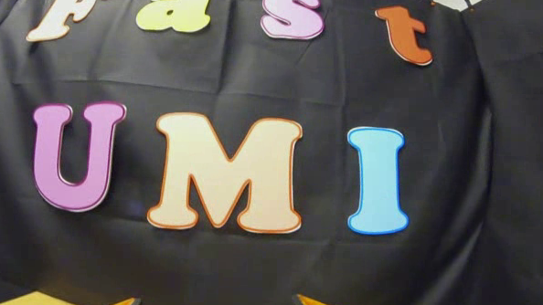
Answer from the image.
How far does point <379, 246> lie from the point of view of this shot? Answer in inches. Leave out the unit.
26.6
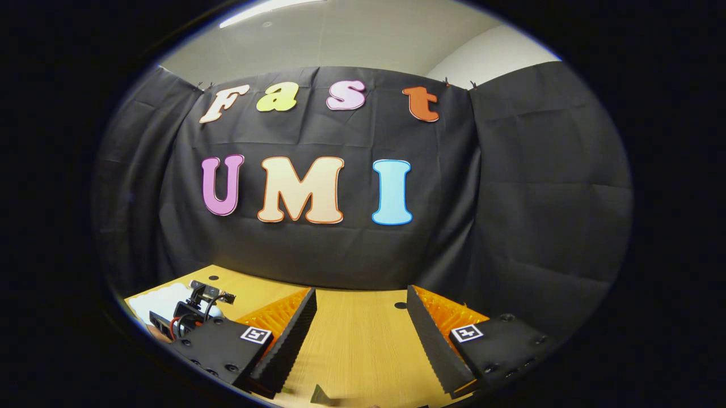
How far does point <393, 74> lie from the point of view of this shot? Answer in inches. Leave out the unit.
30.2
